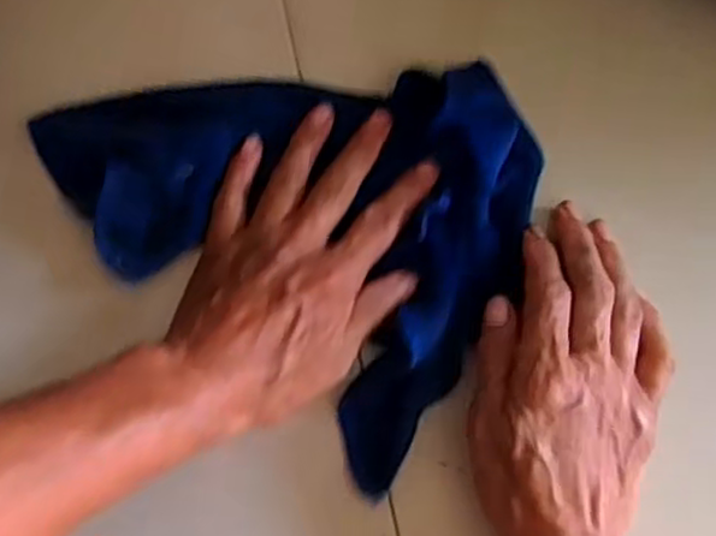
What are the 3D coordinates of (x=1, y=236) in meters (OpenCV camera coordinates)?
(-0.187, -0.017, 0.446)

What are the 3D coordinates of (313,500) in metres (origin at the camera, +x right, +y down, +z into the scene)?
(-0.022, 0.112, 0.426)

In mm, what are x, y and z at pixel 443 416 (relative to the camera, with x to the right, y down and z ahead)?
(41, 71, 422)

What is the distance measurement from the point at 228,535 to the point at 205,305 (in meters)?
0.117

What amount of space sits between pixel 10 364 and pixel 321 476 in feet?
0.557

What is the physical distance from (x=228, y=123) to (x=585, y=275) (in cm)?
18.9

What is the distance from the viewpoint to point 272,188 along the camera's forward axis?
423 mm

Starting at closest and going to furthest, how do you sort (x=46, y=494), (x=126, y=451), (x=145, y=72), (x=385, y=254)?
(x=46, y=494) → (x=126, y=451) → (x=385, y=254) → (x=145, y=72)

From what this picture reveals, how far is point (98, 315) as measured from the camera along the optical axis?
17.58 inches

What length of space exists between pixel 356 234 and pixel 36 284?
0.173 metres

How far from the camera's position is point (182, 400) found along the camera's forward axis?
1.139ft

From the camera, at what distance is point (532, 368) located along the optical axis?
1.247 feet

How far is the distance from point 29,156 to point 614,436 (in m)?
0.322

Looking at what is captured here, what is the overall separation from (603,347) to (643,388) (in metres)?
0.030

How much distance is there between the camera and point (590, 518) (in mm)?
379

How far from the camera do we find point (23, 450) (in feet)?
0.972

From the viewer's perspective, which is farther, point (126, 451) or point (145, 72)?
point (145, 72)

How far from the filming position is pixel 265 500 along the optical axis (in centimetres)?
42.5

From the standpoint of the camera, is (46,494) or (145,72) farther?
(145,72)

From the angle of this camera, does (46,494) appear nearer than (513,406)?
Yes

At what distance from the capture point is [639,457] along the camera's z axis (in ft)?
1.312

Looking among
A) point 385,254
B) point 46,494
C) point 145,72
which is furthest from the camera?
point 145,72

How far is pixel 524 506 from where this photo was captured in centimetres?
37.9
